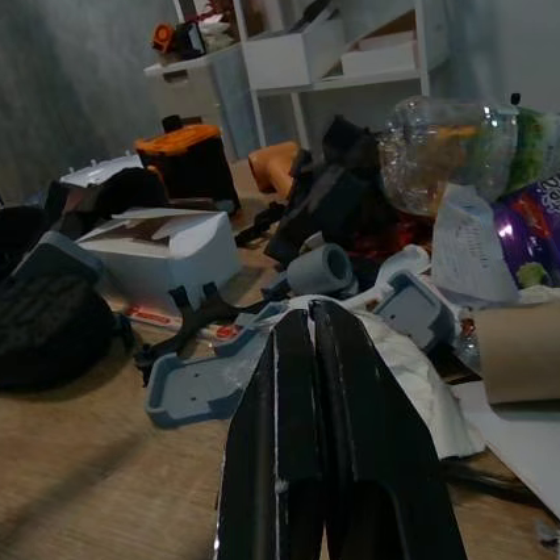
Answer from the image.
Work out how far the cardboard box located at x=154, y=251 is from the camera's viewpoint.
Options: 3.5 in | 7.1 in | 14.2 in | 28.4 in
14.2 in
the cardboard box located at x=154, y=251, width
Options: 3.7 in | 1.8 in
3.7 in
